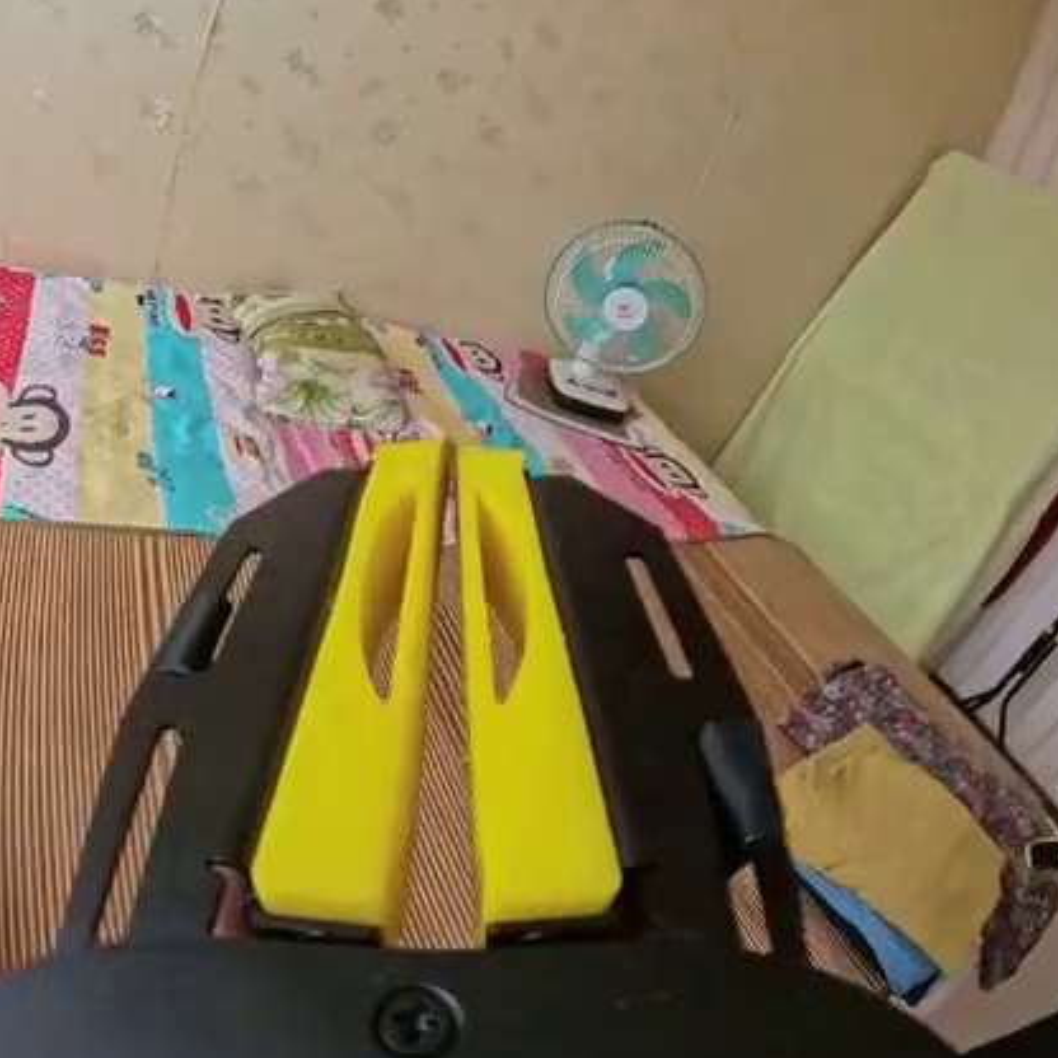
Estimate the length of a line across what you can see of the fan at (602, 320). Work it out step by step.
Actual span ≈ 35.6 cm
Opposite edges: (550, 320), (698, 320)
Span in the image = 698 − 550 = 148 px
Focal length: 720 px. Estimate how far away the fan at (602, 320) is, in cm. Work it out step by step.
Distance = focal length × actual span ÷ span in the image = 720 × 35.6 ÷ 148 = 173.2 cm
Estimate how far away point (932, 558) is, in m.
1.922
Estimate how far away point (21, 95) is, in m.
1.138
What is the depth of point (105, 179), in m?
1.305
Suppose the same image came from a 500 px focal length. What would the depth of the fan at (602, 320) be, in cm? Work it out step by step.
Distance = focal length × actual span ÷ span in the image = 500 × 35.6 ÷ 148 = 120.3 cm
